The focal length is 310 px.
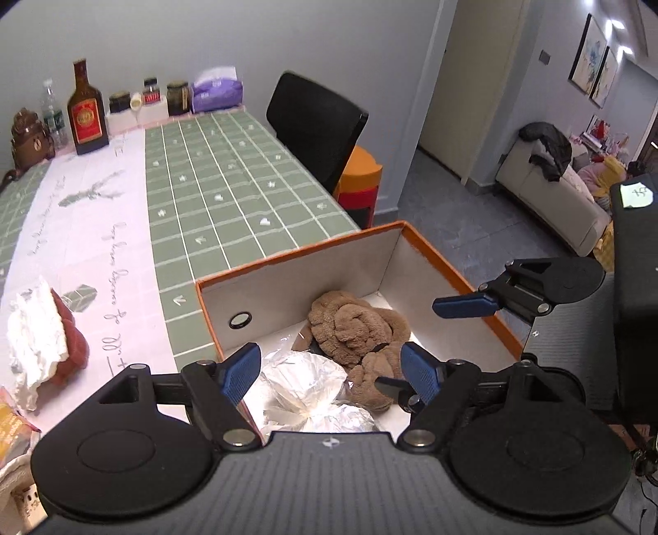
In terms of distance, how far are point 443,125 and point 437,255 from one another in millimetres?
2459

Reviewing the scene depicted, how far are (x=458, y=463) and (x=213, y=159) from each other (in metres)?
0.64

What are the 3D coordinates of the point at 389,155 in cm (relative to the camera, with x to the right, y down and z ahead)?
(28.5, -58.1, 139.7)

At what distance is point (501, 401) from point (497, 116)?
2385 millimetres

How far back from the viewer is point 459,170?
2263 mm

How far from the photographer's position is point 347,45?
2.871ft

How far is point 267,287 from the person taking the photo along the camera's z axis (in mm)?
264

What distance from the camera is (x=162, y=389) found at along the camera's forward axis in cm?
8.6

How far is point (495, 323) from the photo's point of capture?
0.24 meters

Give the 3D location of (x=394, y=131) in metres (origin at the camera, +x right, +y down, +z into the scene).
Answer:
(0.295, -0.668, 1.291)

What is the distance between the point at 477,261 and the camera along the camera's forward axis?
5.395 feet

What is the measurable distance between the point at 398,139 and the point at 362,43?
21.08 inches

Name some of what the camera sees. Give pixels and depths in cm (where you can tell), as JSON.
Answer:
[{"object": "white crumpled cloth", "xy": [37, 338]}, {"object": "table", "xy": [247, 185], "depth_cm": 51.1}]

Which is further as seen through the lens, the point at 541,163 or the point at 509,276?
the point at 541,163

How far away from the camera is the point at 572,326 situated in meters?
0.11

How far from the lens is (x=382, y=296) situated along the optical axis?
1.266 feet

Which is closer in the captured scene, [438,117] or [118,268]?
[118,268]

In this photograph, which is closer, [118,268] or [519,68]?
[118,268]
